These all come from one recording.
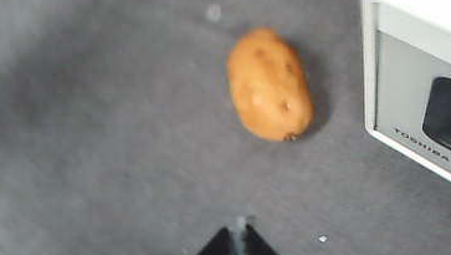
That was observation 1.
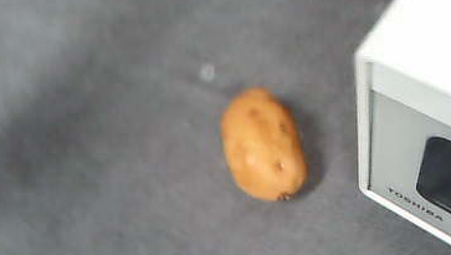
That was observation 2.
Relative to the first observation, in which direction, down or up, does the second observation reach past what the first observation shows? up
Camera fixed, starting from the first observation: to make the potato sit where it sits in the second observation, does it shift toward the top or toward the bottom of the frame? toward the bottom
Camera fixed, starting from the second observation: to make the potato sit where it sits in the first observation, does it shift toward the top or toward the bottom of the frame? toward the top
